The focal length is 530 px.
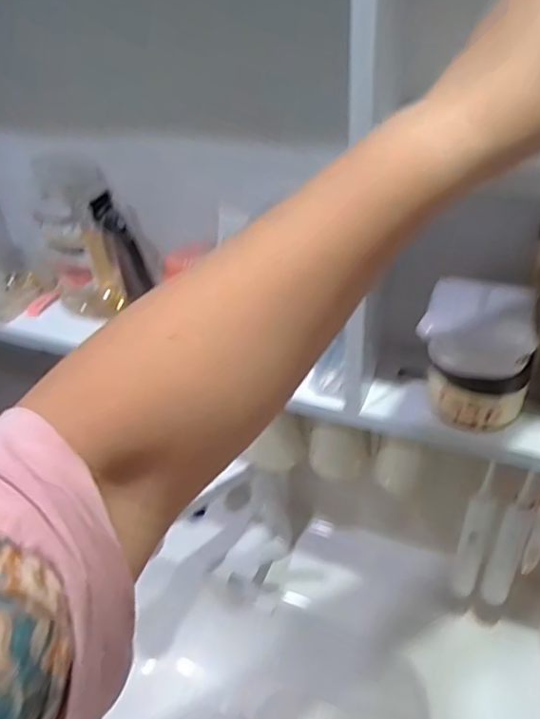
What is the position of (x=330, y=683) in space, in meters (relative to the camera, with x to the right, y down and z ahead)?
(0.074, 0.384, 0.654)

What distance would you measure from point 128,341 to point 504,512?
438mm

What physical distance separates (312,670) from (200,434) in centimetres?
57.5

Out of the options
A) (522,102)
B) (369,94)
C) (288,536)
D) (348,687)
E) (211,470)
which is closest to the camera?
(522,102)

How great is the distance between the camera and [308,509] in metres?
0.772

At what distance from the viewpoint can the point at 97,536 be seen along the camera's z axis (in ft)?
0.674

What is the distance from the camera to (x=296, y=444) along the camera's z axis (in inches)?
22.55

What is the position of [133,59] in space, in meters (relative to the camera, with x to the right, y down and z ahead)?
(-0.148, -0.331, 0.567)

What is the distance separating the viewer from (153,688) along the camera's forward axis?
73.6 centimetres

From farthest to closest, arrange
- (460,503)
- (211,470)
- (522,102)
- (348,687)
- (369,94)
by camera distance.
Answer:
(348,687)
(460,503)
(369,94)
(211,470)
(522,102)

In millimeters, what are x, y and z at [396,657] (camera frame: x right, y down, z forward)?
(151, 348, 638)

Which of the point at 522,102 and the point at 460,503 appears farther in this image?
the point at 460,503

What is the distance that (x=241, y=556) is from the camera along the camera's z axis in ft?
2.098

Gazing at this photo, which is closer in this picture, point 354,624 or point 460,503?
point 460,503

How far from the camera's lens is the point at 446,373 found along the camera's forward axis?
1.348 feet

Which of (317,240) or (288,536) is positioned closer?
(317,240)

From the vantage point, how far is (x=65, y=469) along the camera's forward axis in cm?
19.8

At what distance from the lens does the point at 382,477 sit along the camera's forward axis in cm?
54.5

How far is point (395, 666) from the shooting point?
0.635 meters

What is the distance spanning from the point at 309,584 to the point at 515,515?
0.315 metres

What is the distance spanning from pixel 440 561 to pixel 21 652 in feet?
1.955

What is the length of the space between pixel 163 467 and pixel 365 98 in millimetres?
229

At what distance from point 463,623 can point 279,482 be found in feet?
0.916
